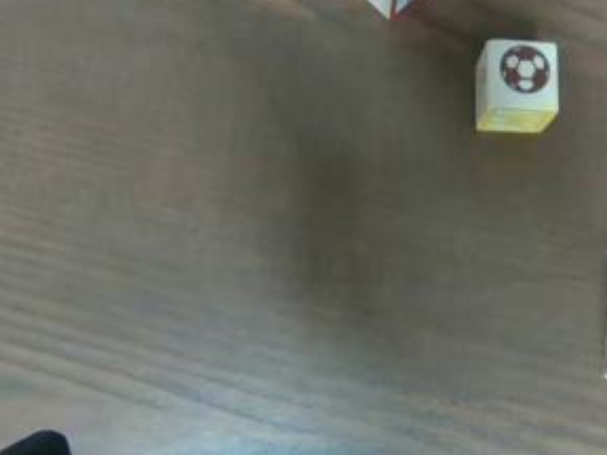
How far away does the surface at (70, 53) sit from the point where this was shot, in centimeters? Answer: 32.0 cm from the camera.
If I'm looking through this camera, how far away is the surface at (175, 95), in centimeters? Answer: That's 31.3 cm.
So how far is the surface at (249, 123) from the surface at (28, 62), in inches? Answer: They're about 4.0 in apart.
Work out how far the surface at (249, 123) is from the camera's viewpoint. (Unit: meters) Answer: 0.308 m or so.
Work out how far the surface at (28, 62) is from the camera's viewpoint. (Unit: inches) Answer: About 12.6 in from the camera.
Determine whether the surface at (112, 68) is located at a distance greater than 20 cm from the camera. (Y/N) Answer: Y.
